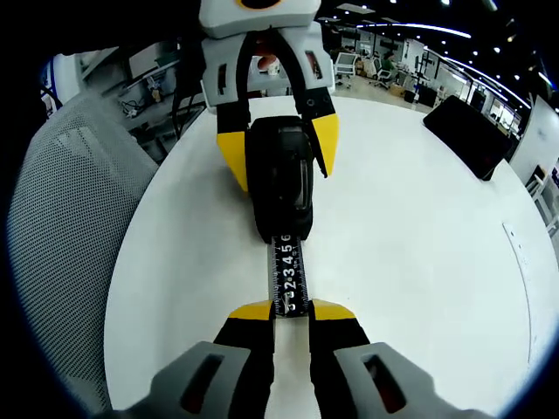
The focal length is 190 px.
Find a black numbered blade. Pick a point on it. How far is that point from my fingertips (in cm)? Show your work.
Where the fingertips would meet: at (292, 299), depth ~ 12.5 cm
Black numbered blade: at (288, 270), depth ~ 12.8 cm
Forward = object depth - fingertip depth = 12.8 - 12.5 = 0.3 cm
Right of the fingertips ~ -0.3 cm
Down from the fingertips ~ -2.2 cm
Total distance = sqrt(forward**2 + right**2 + down**2) = sqrt(0.3**2 + (-0.3)**2 + (-2.2)**2) = 2.2 cm
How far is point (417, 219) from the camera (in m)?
0.167
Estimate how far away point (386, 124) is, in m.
0.316
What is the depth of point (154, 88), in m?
0.786
